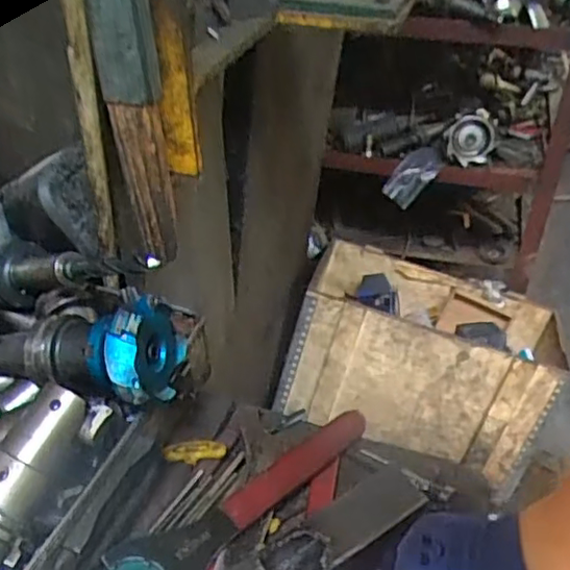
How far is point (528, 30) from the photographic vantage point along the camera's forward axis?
3.734ft

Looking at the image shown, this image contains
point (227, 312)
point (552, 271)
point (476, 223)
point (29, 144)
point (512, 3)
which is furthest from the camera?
point (552, 271)

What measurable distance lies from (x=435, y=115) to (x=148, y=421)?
40.77 inches

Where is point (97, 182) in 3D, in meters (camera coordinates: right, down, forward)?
(-0.153, -0.083, 0.536)

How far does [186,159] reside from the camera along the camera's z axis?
0.527m

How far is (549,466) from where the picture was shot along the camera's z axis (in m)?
1.483

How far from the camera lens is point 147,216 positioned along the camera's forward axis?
0.523 metres

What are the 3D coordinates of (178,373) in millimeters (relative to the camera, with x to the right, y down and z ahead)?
(-87, 72, 531)

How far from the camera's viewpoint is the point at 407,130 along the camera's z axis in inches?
52.49

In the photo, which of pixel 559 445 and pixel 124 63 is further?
pixel 559 445

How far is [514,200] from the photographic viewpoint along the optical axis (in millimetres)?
1610

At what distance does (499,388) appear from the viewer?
3.953 feet

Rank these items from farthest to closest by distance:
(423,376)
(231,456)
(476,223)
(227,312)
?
(476,223), (423,376), (227,312), (231,456)

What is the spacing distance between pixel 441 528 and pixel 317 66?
2.589 ft

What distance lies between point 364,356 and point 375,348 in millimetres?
29

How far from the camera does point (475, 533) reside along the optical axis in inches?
15.43

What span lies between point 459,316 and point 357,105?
1.628ft

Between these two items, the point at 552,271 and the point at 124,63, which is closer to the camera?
the point at 124,63

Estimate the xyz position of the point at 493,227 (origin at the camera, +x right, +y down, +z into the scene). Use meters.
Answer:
(0.517, -0.142, 1.623)

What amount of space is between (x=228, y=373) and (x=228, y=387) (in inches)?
1.40

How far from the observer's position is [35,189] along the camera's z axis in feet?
1.949

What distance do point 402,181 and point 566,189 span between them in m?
0.969

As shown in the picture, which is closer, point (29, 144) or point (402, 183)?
point (29, 144)
